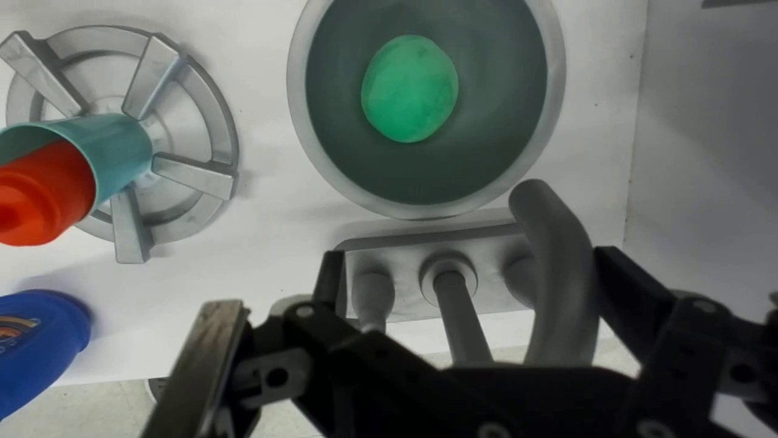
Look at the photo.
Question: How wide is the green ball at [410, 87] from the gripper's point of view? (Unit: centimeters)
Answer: 6.5

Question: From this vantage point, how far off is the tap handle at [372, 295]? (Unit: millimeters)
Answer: 293

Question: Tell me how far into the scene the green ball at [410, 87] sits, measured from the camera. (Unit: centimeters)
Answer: 29.0

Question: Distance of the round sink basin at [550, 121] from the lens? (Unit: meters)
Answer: 0.275

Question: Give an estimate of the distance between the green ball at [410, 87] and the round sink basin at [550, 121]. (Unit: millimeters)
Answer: 90

